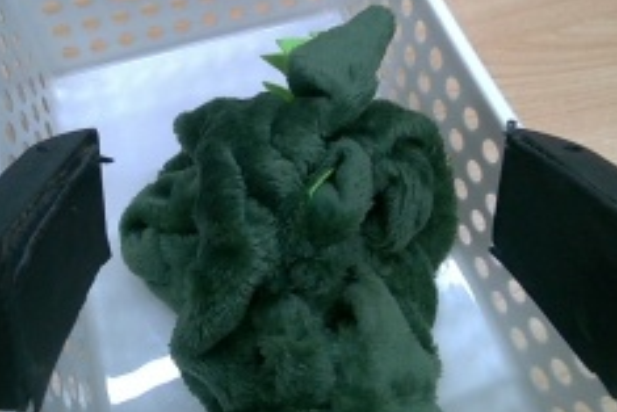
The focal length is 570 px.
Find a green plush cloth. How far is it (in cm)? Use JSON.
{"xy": [290, 226], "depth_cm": 15.2}
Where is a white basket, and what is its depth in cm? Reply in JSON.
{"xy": [93, 59], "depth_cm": 28.4}
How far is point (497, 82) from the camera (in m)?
0.286
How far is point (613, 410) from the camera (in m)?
0.169
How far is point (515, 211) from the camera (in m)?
0.094
